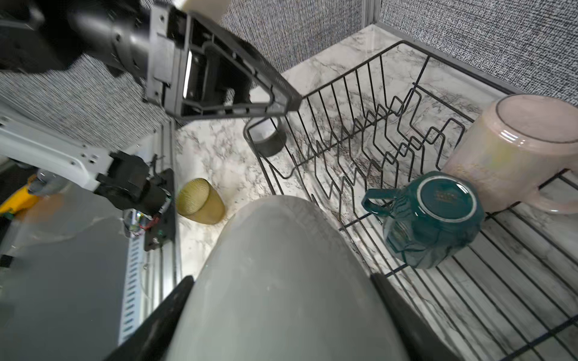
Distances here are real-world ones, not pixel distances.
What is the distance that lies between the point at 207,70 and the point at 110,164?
349 mm

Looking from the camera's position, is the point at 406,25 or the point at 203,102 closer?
the point at 203,102

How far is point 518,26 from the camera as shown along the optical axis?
0.365 metres

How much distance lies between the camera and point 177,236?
447 millimetres

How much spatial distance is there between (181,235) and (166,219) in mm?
59

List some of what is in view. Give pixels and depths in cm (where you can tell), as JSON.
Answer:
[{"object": "grey mug", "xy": [281, 280]}, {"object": "pale pink mug", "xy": [506, 150], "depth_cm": 21.1}, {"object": "amber tumbler", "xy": [200, 201], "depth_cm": 39.1}]

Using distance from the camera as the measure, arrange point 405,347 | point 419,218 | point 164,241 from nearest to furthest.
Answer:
point 405,347 → point 419,218 → point 164,241

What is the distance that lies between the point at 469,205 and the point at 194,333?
9.48 inches

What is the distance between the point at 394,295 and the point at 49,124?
0.909 metres

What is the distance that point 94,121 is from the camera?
62.9 centimetres

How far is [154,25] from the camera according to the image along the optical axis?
15.5 centimetres

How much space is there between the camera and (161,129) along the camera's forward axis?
71.0 centimetres

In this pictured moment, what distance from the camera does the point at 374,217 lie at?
34.5 cm

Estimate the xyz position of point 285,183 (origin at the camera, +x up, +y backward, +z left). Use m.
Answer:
(-0.016, -0.440, -0.009)

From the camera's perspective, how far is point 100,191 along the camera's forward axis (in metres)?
0.373

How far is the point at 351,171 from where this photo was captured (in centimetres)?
40.8

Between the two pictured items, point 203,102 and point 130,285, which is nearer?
point 203,102

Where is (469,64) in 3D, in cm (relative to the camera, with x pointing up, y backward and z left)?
(23.3, -45.5, -42.6)
